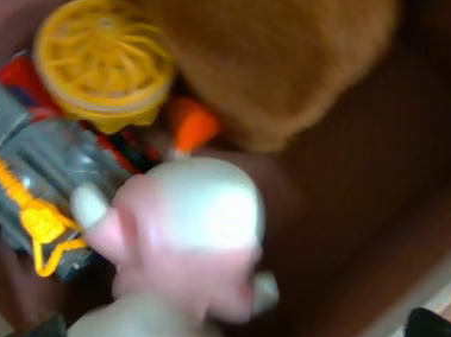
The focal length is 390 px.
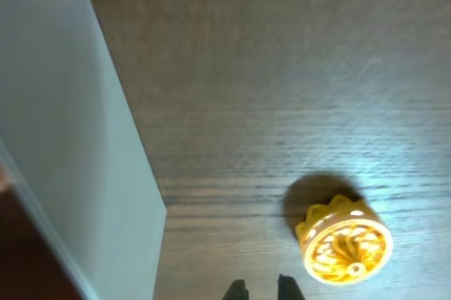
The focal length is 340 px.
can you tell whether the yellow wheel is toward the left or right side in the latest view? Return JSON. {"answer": "right"}
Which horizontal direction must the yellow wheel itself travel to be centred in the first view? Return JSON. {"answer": "right"}
